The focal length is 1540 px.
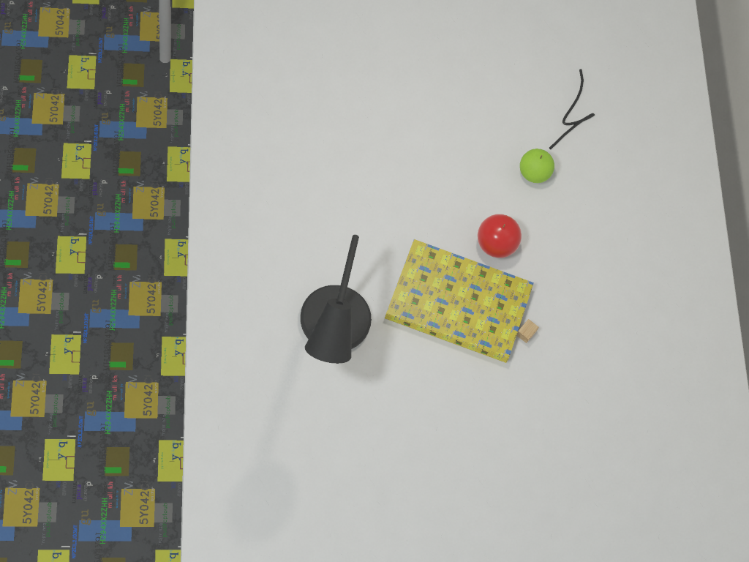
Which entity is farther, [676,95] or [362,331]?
[676,95]

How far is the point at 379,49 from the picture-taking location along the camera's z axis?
3106 mm

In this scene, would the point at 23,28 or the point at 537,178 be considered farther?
the point at 23,28

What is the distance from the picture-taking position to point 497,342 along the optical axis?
111.94 inches

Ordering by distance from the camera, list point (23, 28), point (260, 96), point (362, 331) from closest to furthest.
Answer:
point (362, 331) < point (260, 96) < point (23, 28)

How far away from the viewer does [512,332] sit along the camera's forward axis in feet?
9.37

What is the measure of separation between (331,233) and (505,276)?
0.34 meters

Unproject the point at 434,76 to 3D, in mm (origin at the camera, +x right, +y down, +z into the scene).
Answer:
(121, -411, 3095)

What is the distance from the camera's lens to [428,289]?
287.2 centimetres

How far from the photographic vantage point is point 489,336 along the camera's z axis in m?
2.85

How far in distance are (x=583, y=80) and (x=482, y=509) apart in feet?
3.06

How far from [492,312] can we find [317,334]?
1.475 ft

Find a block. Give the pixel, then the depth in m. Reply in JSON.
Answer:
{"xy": [527, 331], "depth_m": 2.865}

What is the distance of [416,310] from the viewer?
285.1 centimetres

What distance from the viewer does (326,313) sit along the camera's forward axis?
2538 millimetres

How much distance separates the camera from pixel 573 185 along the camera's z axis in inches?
119.27

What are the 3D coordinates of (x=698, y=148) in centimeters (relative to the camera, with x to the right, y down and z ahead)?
(65.3, -26.7, 310.0)

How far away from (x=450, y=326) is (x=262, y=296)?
353mm
